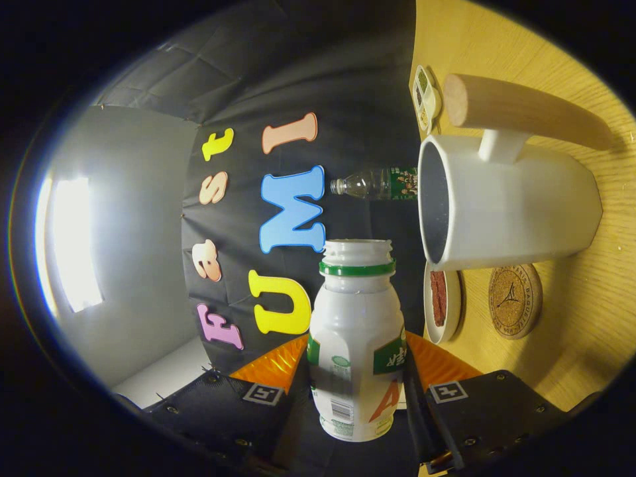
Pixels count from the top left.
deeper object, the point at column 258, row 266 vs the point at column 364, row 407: the point at column 258, row 266
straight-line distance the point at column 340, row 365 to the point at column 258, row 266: 85.6 centimeters
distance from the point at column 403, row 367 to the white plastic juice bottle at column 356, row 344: 3.8 centimeters
